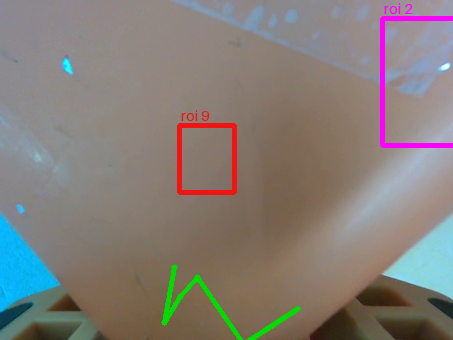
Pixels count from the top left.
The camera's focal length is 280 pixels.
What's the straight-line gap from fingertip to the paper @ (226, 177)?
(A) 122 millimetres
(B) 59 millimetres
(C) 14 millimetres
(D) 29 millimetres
(B) 59 millimetres
